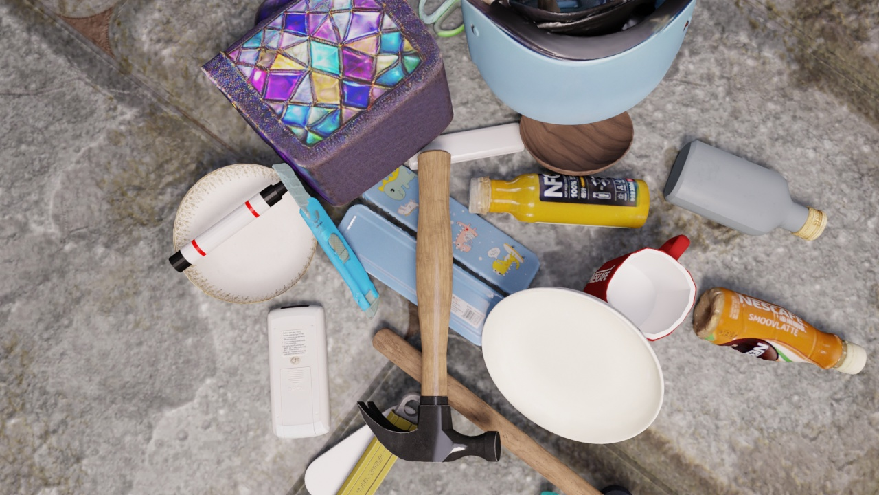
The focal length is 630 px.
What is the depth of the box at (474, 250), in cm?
67.6
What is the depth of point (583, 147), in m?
0.666
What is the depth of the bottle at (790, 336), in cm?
65.6
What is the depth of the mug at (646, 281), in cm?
64.3
